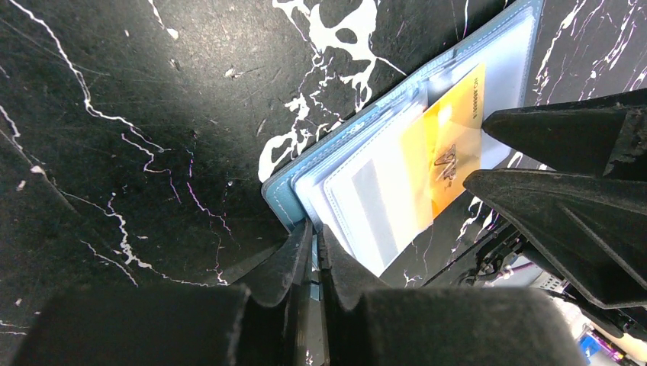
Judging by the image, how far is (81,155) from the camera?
0.278 feet

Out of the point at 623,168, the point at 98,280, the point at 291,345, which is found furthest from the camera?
the point at 623,168

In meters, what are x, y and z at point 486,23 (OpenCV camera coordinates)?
(0.077, -0.075, 0.149)

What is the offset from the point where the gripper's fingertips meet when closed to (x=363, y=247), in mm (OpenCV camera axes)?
(26, 13, 18)

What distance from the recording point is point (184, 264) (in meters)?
0.124

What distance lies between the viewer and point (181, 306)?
32 mm

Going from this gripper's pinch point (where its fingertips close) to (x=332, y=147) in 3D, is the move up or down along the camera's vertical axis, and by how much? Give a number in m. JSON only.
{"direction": "up", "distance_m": 0.033}

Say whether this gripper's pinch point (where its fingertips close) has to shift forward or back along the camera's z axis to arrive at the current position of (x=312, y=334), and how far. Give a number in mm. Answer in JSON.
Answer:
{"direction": "forward", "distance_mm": 70}

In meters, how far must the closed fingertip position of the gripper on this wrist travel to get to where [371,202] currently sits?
0.030

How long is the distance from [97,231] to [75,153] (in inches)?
1.04

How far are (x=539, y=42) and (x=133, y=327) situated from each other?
0.233 meters

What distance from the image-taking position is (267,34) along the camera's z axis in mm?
96

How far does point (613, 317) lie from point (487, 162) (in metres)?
0.242

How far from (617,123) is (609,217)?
4.8 centimetres

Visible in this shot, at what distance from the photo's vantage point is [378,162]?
0.143 m

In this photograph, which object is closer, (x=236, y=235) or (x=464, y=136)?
(x=236, y=235)

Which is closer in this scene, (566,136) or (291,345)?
(291,345)

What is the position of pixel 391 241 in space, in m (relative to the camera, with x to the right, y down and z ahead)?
(0.040, 0.030, 0.181)

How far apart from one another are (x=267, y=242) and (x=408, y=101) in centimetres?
8.6

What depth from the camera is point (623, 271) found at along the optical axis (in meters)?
0.139

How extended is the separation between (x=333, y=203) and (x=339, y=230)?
0.018 m

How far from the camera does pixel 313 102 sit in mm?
119

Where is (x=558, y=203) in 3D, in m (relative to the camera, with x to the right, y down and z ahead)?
(0.098, 0.007, 0.133)

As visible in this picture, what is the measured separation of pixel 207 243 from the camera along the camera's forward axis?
12.5 centimetres

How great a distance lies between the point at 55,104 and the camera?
76mm

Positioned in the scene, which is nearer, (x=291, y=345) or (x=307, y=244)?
(x=291, y=345)

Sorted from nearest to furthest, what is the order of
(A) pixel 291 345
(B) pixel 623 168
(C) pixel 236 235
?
1. (A) pixel 291 345
2. (C) pixel 236 235
3. (B) pixel 623 168
